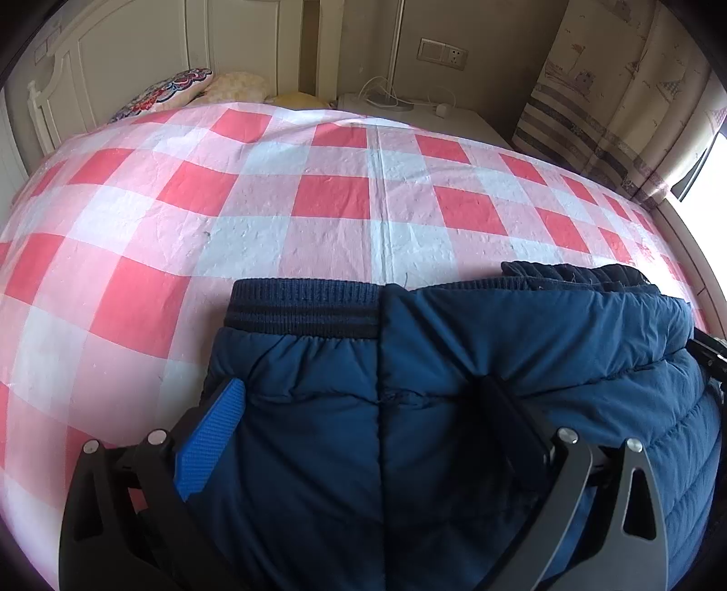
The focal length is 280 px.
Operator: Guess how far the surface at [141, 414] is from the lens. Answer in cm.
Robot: about 9.9 centimeters
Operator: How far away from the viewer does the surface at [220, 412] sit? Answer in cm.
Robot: about 8.2 centimeters
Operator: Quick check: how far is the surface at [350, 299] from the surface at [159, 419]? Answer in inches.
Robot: about 4.5 inches
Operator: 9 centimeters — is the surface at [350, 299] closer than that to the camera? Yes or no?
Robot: no
